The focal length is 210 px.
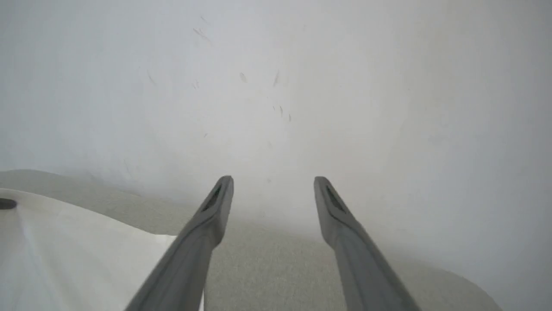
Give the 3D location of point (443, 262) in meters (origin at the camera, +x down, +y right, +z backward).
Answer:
(0.238, 0.378, -0.458)

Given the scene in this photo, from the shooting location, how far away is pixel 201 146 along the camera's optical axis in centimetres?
48.7

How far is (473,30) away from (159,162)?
2.160 ft

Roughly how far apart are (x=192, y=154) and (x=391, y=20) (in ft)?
1.508

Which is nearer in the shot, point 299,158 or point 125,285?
point 125,285

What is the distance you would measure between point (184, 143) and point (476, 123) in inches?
22.25

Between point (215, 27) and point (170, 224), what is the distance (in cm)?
36.8

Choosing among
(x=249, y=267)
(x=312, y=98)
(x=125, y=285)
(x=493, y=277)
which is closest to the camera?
(x=125, y=285)

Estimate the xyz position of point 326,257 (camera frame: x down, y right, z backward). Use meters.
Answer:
(0.179, 0.093, -0.371)

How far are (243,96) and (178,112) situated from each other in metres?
0.158

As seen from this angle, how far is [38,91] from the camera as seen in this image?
543 mm

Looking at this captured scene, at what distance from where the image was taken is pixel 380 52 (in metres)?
0.333

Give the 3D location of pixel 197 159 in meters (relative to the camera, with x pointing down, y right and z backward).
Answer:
(0.011, -0.179, -0.504)

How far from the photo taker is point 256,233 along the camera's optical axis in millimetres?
402

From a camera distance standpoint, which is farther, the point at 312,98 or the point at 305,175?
the point at 305,175

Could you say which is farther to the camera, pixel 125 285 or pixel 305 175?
pixel 305 175

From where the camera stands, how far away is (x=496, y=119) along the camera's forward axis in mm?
331

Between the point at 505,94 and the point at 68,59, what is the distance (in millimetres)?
861

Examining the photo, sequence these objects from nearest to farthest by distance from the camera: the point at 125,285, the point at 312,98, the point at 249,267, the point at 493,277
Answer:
the point at 125,285 < the point at 249,267 < the point at 312,98 < the point at 493,277

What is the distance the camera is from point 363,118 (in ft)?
1.247

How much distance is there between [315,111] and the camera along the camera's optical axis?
395mm

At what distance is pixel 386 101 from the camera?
0.360 meters

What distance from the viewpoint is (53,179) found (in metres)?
0.479
